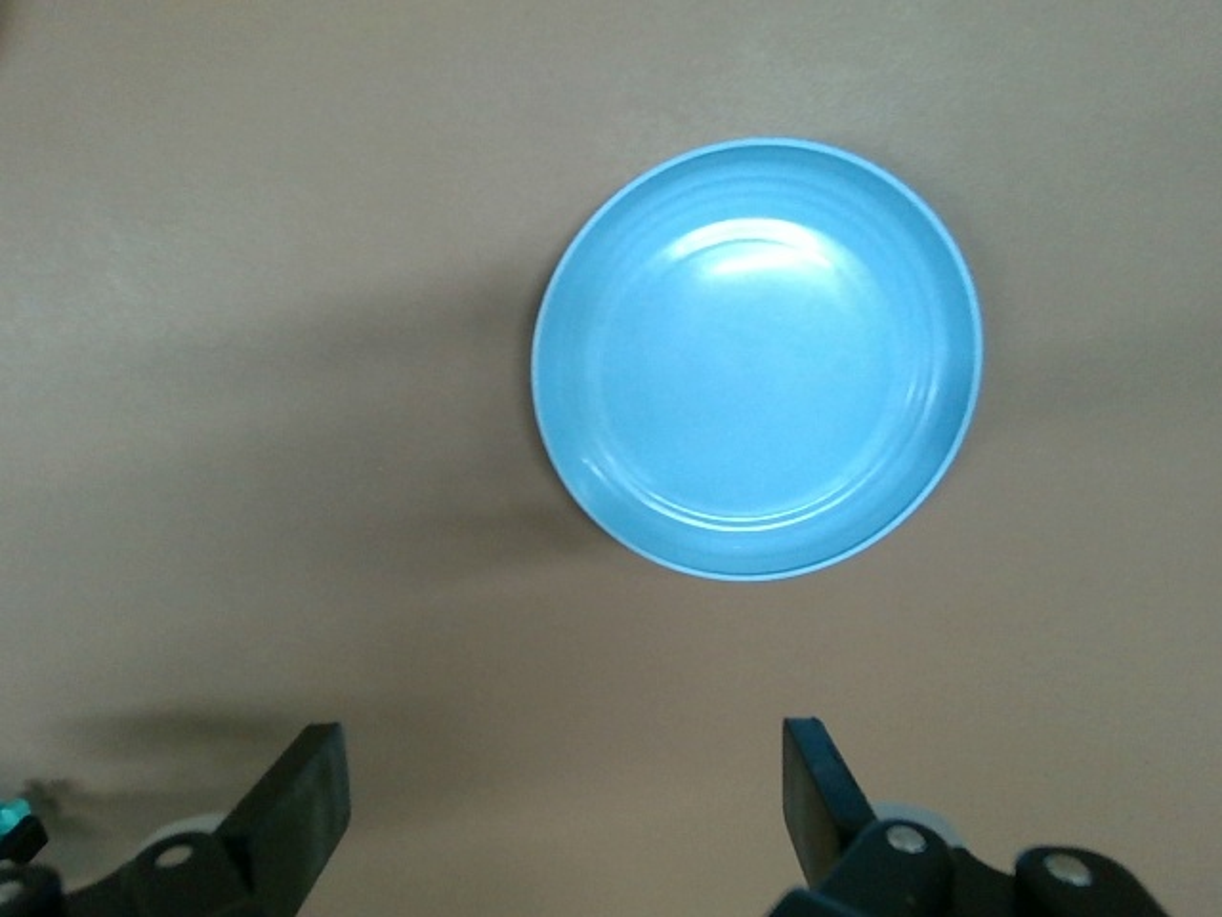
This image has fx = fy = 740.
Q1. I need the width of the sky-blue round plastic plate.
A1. About 19.6 centimetres.

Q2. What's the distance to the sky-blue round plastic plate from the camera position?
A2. About 34.4 centimetres.

